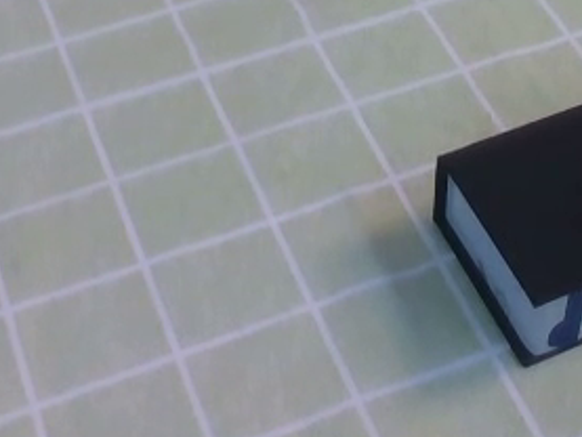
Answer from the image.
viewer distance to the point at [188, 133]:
48 cm
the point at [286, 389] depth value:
42 cm
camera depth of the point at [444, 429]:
40 cm
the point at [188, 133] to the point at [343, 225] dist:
7 cm
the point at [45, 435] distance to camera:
41 cm
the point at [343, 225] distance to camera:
45 cm
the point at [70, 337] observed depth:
43 cm
